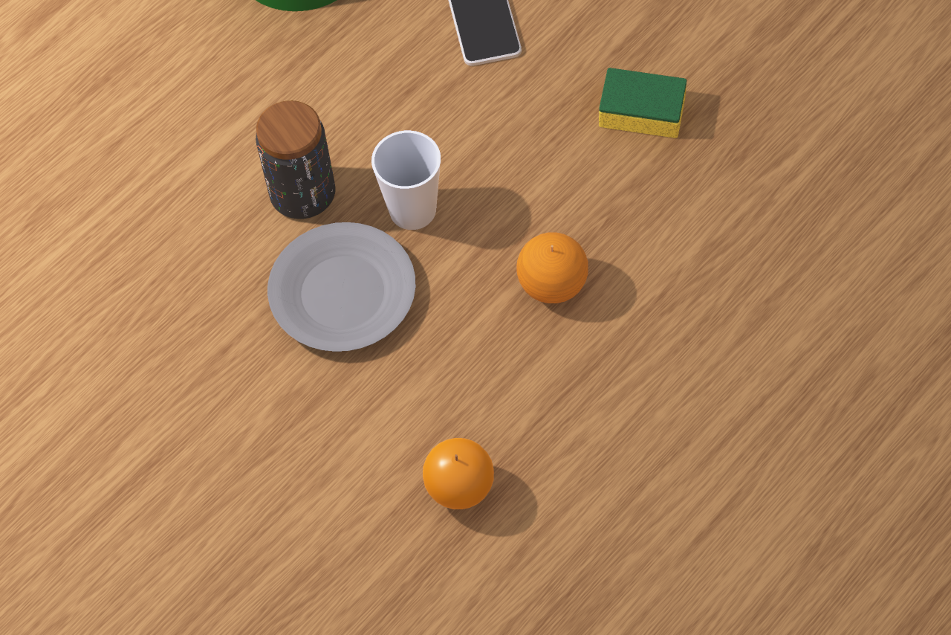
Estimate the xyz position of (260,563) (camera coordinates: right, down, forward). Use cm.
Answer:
(-22.2, 25.3, 205.3)

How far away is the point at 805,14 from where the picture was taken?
92.95 inches

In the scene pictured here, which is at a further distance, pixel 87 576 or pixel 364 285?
pixel 364 285

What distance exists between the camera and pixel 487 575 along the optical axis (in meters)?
2.04

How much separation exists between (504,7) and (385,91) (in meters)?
0.18

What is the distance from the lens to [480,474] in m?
2.03

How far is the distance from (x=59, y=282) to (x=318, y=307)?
295 mm

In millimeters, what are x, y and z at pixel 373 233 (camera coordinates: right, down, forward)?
(-114, -94, 2220)

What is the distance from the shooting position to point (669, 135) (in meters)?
2.28

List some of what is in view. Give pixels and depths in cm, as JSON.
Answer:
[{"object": "jar", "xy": [295, 159], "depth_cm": 214.8}, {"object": "cup", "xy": [408, 169], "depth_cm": 222.9}]

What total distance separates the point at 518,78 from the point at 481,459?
0.52 meters

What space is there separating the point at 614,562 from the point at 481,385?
247 mm

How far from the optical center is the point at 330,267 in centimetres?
221.6

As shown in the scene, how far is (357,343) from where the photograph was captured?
7.064 ft

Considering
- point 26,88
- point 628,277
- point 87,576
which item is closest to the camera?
point 87,576

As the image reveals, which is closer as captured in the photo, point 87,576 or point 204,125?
point 87,576

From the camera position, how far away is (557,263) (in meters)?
2.13

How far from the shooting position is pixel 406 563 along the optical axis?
2.05 metres
